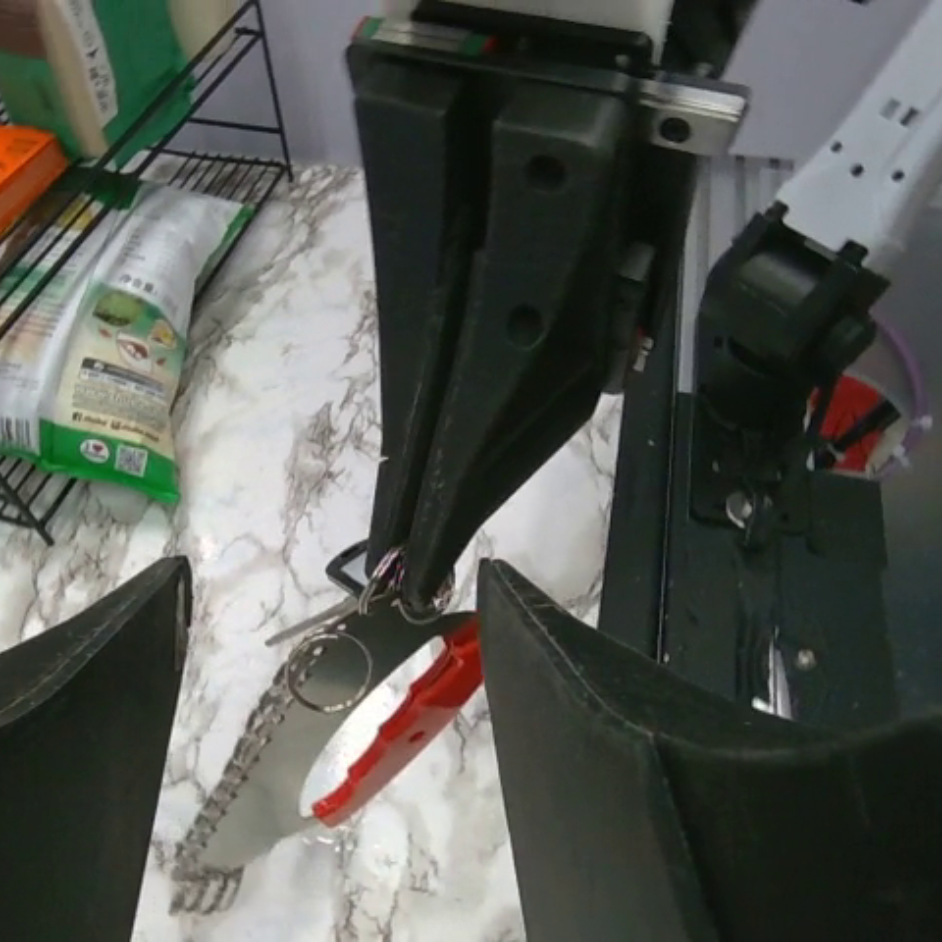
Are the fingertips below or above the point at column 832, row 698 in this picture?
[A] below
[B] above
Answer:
[B] above
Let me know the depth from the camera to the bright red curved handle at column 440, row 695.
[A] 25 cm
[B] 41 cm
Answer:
[A] 25 cm
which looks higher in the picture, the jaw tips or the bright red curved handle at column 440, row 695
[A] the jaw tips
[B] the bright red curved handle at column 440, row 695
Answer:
[A] the jaw tips
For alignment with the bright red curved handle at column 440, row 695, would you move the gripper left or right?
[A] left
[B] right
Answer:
[B] right
